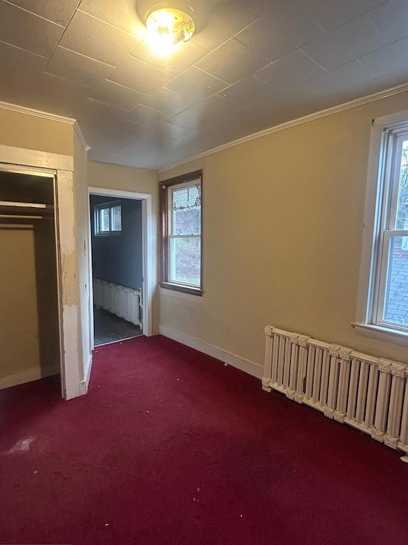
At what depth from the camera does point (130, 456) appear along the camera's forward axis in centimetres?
201

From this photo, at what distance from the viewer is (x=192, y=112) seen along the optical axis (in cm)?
243

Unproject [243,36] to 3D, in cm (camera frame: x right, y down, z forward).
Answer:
(21, -123, 153)

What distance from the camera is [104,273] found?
241 inches

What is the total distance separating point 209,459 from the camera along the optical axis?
2.00m

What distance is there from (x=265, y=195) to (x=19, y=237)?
2.54 meters

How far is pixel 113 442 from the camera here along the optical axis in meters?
2.15

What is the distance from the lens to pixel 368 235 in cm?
226

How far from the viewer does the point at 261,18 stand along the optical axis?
4.62ft

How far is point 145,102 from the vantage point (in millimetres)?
2238

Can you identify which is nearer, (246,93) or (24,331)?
(246,93)

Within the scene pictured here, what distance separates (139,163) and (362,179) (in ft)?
9.43

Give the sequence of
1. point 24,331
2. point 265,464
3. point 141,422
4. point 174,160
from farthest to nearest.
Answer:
point 174,160 > point 24,331 > point 141,422 > point 265,464

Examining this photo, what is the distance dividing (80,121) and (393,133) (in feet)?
8.42

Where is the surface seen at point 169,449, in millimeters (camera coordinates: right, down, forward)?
(-250, 1288, 2077)

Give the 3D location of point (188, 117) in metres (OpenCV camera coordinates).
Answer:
(-0.13, -1.36, 2.55)

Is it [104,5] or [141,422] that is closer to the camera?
[104,5]

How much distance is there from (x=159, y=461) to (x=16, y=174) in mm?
2823

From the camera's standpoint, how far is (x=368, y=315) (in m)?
2.30

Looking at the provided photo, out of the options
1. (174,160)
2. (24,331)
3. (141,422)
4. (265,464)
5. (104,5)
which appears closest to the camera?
(104,5)

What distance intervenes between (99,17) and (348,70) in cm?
149

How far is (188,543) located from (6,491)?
1136mm

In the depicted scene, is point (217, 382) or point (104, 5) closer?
point (104, 5)
